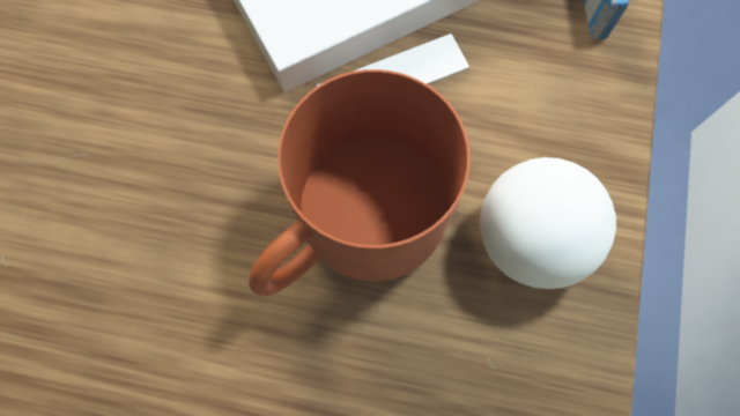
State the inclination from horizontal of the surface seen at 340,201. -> ~0 degrees
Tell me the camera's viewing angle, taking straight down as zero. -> ~17 degrees
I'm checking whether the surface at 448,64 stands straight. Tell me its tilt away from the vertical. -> ~90 degrees
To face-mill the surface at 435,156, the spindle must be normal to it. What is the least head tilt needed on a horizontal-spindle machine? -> ~1 degree
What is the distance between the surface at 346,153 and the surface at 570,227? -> ~14 cm
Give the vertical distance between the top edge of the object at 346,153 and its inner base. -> ~8 cm
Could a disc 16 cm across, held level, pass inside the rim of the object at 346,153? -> nope
